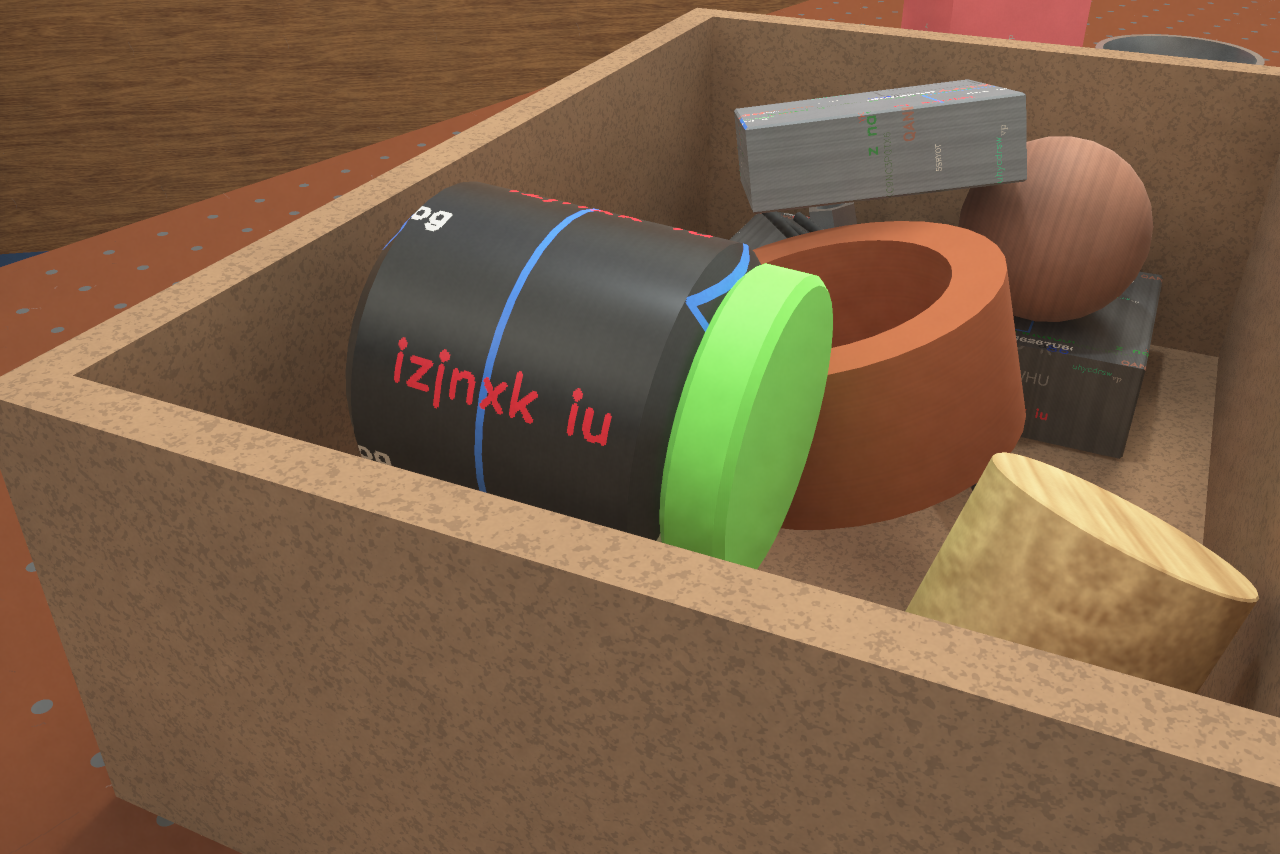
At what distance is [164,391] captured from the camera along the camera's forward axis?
26.2 cm

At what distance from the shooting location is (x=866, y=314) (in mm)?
384

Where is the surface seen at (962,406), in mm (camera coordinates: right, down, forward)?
(87, -6, 311)

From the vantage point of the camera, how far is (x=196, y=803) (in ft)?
0.915

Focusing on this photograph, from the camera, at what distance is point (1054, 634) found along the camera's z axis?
21.8 centimetres

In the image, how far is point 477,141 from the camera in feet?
1.196

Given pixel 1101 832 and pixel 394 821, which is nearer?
pixel 1101 832

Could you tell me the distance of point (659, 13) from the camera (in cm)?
292.8

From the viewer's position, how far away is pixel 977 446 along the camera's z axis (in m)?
0.319

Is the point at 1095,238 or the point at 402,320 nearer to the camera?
the point at 402,320

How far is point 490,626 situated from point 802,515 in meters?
0.143

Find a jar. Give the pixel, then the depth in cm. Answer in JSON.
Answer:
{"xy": [592, 367], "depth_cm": 23.7}

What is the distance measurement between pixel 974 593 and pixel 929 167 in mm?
190

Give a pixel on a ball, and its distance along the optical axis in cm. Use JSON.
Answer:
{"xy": [1066, 228], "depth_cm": 38.9}

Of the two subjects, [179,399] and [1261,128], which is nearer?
[179,399]

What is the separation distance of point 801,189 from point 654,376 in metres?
0.169

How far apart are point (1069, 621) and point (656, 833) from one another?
86 mm

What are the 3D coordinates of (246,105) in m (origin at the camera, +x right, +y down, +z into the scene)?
(-0.972, -0.794, 2.857)

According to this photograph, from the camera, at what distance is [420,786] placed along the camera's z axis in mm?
233
